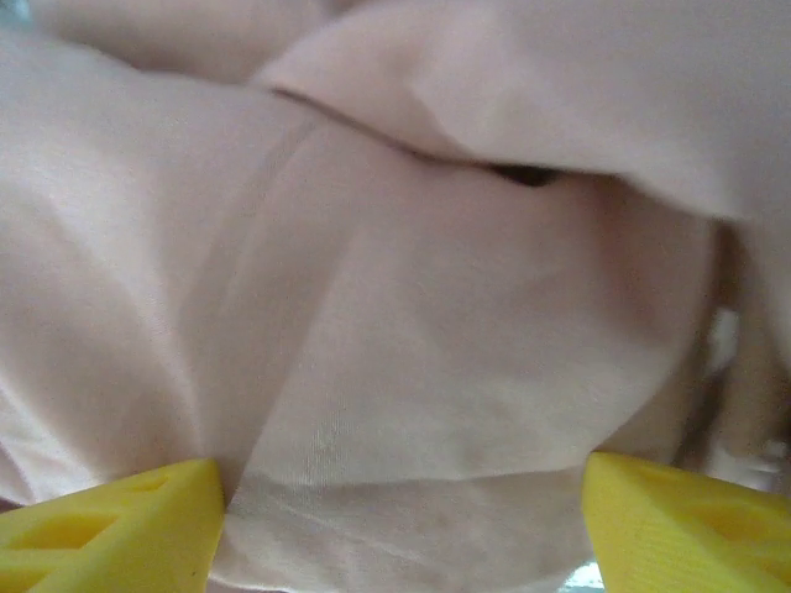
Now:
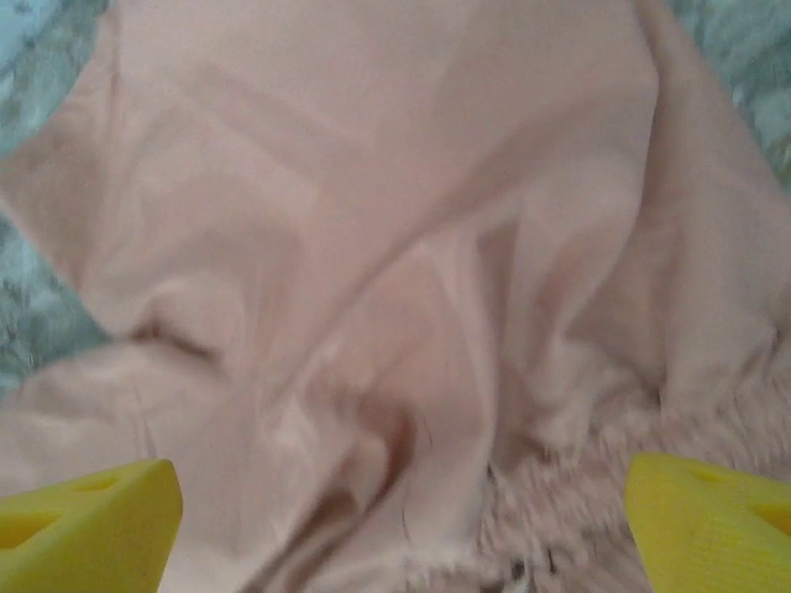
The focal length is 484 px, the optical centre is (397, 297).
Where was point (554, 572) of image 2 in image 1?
out of view
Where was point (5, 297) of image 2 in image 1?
out of view
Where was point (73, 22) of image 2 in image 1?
out of view
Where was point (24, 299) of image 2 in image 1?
out of view
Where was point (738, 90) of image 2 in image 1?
out of view
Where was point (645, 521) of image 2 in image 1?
on the gripper
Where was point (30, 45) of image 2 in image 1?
out of view
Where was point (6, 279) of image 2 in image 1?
out of view
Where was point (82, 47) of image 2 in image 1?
out of view
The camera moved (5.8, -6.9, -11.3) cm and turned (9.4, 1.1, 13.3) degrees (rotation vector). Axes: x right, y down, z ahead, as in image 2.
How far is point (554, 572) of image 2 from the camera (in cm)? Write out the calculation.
Match in image 1: out of view, so can't triangulate
Depth by eye ≈ 22.8 cm
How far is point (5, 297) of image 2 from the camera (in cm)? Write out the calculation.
Match in image 1: out of view, so can't triangulate
Depth by eye ≈ 40.6 cm
